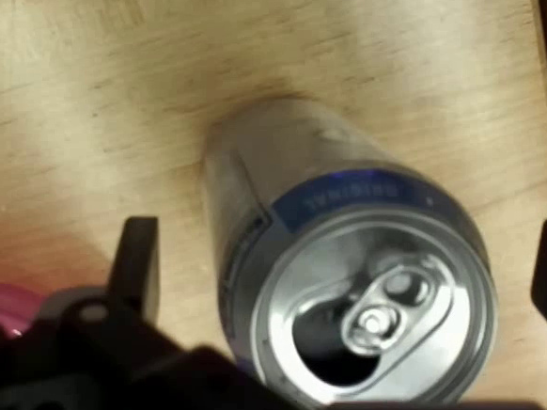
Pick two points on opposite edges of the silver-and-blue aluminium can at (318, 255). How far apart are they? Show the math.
Real span ≈ 6.2 cm
Endpoints: (217, 269), (480, 234)
Apparent span = √((480 - 217)² + (269 - 234)²) = 265 px
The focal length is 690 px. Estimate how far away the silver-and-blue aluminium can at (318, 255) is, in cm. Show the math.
Depth = focal length × real span / apparent span = 690 × 6.2 / 265 = 16.1 cm
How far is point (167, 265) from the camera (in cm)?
26.7
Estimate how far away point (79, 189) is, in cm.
25.8
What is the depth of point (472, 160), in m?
0.27
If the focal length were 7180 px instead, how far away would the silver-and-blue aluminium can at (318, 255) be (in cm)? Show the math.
Depth = focal length × real span / apparent span = 7180 × 6.2 / 265 = 168.0 cm
